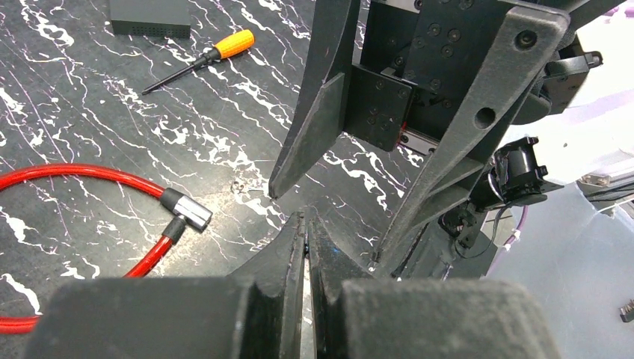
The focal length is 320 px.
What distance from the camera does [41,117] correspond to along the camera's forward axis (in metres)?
0.37

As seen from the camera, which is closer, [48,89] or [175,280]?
[175,280]

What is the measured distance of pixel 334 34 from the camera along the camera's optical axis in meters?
0.16

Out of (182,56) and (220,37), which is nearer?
(182,56)

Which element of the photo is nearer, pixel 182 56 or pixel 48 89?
pixel 48 89

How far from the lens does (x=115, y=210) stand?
1.196 feet

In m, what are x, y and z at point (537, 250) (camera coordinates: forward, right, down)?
(0.583, 0.413, 0.123)

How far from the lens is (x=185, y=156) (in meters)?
0.41

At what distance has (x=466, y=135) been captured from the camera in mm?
140

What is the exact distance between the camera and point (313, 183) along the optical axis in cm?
46.9

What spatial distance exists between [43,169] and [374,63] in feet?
1.21

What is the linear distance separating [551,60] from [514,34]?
0.15m

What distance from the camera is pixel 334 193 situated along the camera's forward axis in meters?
0.47

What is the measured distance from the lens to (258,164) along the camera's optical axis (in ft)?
1.47

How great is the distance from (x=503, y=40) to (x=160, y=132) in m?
0.40

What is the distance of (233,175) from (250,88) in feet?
0.47

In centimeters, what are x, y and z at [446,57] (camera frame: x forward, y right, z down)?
(15.8, 6.7, -6.2)
